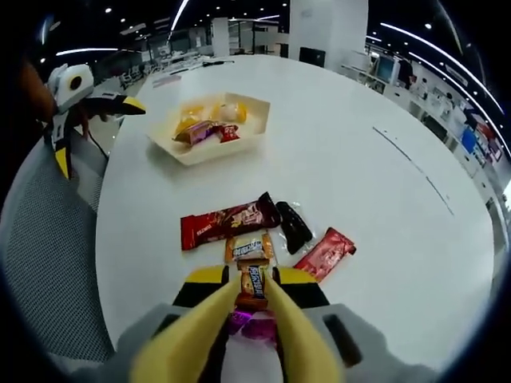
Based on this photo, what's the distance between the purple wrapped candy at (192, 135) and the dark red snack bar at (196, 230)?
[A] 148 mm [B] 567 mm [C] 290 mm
A
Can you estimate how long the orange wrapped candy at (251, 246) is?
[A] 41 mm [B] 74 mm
A
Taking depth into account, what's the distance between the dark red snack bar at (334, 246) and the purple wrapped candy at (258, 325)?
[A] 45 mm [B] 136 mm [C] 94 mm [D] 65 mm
C
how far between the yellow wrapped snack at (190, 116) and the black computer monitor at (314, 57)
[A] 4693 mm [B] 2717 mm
B
